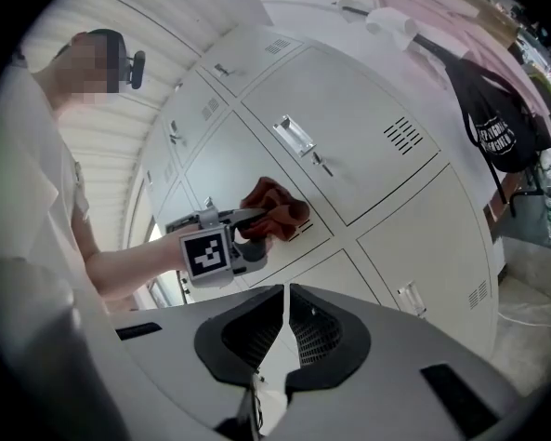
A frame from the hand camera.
The spot at <319, 267> lies at roughly 0.274 meters from the camera.
From the lens, the spot at <400, 295> is about 0.209 meters away.
The camera is separated from the spot at <218, 180> by 0.356 meters.
From where the picture was taken, the spot at <348, 159> is about 0.232 meters away.
The spot at <286, 243> appears at a camera distance of 0.297 meters.
For the spot at <206, 241> versus the spot at <286, 147>, the deeper object is the spot at <286, 147>.
The 3D distance between the spot at <206, 241> and the spot at <218, 180> comes to 0.250 meters.
